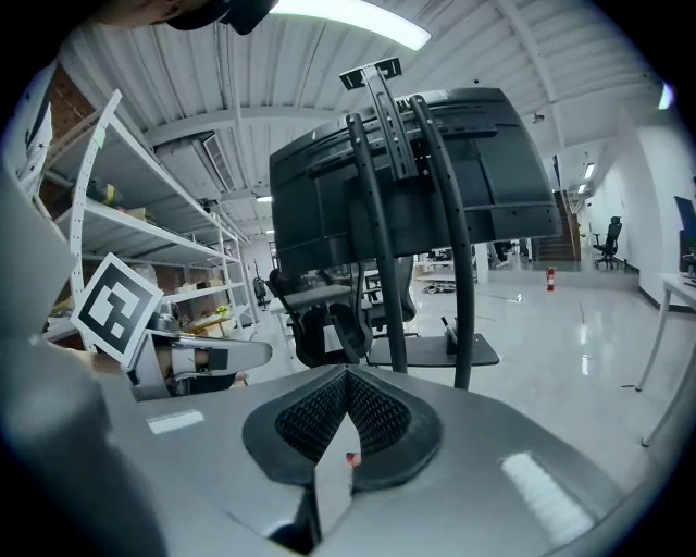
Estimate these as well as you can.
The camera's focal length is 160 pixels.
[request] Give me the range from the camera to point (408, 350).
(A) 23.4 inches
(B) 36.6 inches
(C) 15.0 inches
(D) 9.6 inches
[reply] A
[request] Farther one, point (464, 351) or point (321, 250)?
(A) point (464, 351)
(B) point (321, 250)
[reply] B
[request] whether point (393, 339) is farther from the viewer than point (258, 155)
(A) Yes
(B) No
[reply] B
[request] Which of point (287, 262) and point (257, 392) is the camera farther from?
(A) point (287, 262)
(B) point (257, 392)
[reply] A
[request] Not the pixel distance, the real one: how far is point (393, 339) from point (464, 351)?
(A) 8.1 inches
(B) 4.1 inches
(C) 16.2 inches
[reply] A
